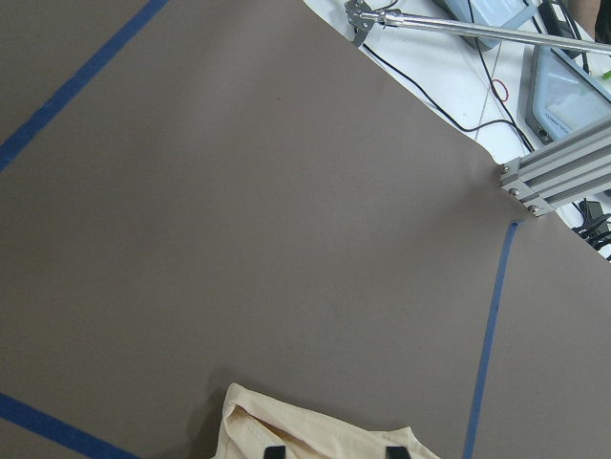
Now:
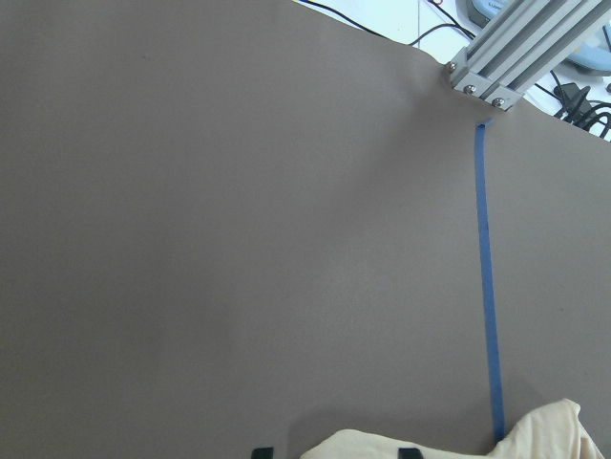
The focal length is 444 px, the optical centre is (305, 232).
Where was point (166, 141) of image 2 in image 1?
[277, 168]
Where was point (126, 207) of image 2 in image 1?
[239, 211]
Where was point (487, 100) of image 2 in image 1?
[525, 204]
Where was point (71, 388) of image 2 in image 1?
[173, 336]
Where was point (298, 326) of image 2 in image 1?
[337, 341]
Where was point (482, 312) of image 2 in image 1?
[475, 375]
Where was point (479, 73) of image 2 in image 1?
[526, 182]
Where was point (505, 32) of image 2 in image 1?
[557, 158]
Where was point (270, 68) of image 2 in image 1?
[365, 130]
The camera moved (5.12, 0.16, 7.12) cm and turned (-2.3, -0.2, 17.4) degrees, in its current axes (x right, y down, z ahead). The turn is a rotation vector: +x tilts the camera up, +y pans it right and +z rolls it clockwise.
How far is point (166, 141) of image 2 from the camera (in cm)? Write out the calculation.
In image 1: (277, 168)
Lens distortion: small
With the camera's turn undone = (277, 168) rotated by (2.3, 0.2, -17.4) degrees = (258, 161)
Parallax in x = 258 - 166 = 92 px
Pixels from centre = 258 - 305 = -47 px
Depth = (focal length * move right - pixels from centre * move ahead) / parallax = (444 * 5.12 - (-47) * 7.12) / 92 = (2273.28 - (-334.64)) / 92 = 2607.92 / 92 = 28.3 cm
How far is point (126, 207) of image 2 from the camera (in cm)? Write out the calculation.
In image 1: (239, 211)
Lens distortion: small
With the camera's turn undone = (239, 211) rotated by (2.3, 0.2, -17.4) degrees = (234, 214)
Parallax in x = 234 - 126 = 108 px
Pixels from centre = 234 - 305 = -71 px
Depth = (focal length * move right - pixels from centre * move ahead) / parallax = (444 * 5.12 - (-71) * 7.12) / 108 = (2273.28 - (-505.52)) / 108 = 2778.8 / 108 = 25.7 cm
